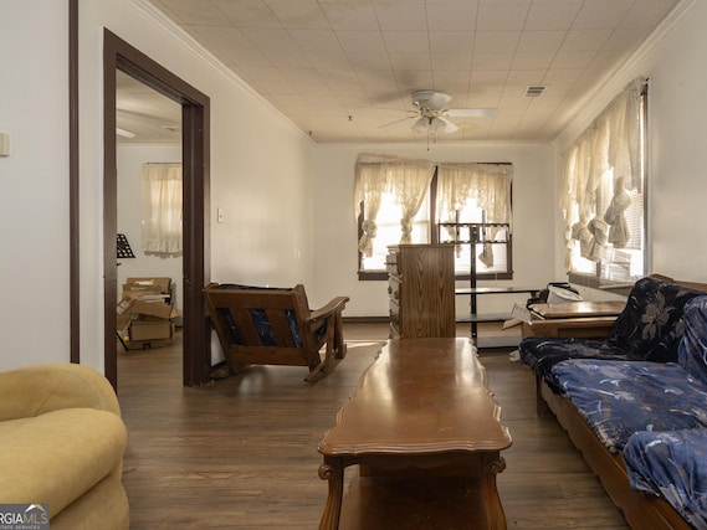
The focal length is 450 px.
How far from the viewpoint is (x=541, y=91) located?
175 inches

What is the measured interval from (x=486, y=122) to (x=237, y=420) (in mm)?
4531

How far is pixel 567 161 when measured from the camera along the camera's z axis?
5.51 m

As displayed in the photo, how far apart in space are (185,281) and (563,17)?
337cm

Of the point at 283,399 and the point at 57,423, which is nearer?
the point at 57,423

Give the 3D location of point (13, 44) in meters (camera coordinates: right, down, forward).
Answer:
(-1.62, -1.05, 2.19)

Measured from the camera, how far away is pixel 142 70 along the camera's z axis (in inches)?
115

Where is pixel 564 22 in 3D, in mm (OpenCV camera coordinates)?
(1468, -1682, 3079)

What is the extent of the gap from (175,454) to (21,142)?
1.73 meters

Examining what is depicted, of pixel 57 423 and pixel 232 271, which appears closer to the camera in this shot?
pixel 57 423

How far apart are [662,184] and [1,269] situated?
4039 mm

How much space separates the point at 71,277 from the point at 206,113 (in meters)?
1.88

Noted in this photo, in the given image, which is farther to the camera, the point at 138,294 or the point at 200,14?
the point at 138,294

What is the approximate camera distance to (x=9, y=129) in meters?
2.19

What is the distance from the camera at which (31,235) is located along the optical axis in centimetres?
222

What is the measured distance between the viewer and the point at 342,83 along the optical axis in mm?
4263

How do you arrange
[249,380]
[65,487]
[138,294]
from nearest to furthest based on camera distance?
[65,487] < [249,380] < [138,294]

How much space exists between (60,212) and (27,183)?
19 centimetres

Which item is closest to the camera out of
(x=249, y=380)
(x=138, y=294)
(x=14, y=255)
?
(x=14, y=255)

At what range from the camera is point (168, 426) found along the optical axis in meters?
2.81

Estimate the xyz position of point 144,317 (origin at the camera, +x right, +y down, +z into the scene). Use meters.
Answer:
(-2.37, 0.59, 5.19)

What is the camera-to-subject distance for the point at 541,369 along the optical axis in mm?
2444

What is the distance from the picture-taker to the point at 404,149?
6767mm
